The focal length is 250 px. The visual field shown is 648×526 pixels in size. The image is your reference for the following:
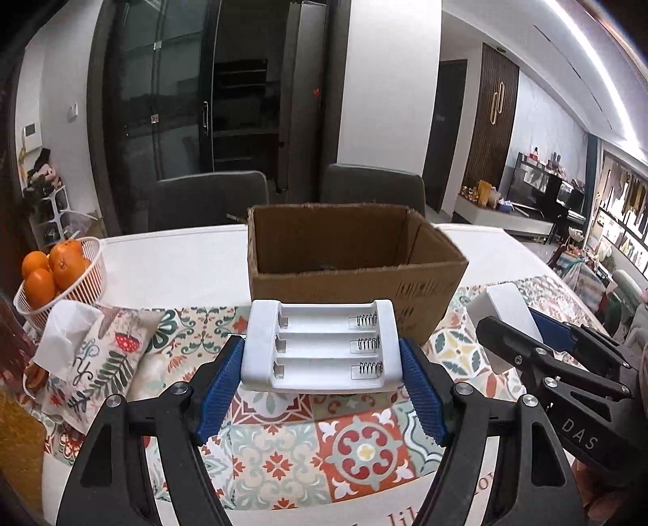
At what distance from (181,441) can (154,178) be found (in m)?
1.688

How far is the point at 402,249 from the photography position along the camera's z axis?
0.376 m

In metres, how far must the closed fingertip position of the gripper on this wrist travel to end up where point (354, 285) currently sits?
0.094

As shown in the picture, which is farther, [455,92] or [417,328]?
[455,92]

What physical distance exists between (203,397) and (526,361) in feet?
0.460

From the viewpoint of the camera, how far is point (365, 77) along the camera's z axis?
1.021 m

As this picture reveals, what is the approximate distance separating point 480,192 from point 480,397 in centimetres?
280.2

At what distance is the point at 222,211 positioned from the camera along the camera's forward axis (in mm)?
622

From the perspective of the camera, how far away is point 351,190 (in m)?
0.779

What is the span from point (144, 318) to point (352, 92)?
4.506ft

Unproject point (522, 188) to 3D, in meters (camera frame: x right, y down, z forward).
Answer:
(2.653, -1.140, 2.331)

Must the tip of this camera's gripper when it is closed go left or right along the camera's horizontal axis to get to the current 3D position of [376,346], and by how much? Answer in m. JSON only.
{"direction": "right", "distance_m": 0.027}

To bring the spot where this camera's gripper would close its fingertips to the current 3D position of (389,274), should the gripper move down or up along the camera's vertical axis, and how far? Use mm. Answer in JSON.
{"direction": "up", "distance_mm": 35}

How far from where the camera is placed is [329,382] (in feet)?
0.349

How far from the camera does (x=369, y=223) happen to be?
0.351 meters

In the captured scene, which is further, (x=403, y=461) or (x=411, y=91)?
(x=411, y=91)

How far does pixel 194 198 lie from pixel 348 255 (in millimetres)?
486

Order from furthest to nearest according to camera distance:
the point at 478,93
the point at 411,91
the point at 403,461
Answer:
the point at 478,93 > the point at 411,91 > the point at 403,461

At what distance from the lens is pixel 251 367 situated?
102 millimetres

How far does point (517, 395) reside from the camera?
0.812 ft

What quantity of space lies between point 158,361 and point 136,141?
1513 mm

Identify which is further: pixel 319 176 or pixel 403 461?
pixel 319 176

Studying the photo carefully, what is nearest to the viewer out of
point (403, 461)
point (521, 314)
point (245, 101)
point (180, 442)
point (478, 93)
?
point (180, 442)

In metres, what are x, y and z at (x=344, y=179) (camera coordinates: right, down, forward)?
(0.076, -0.314, 0.768)

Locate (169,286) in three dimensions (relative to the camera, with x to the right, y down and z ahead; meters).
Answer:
(-0.274, 0.021, 0.388)

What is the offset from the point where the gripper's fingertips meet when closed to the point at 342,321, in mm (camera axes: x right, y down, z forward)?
(11, -11, -5)

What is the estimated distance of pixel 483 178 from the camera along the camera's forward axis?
91.76 inches
